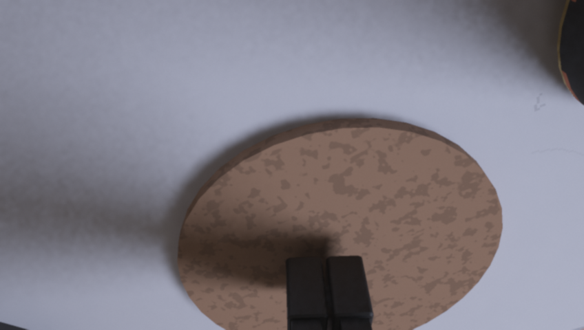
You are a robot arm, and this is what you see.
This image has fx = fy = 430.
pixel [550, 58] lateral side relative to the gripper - Right
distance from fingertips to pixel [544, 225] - 2.6 in
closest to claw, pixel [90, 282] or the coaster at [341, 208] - The coaster at [341, 208]
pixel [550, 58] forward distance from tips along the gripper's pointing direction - 0.5 in
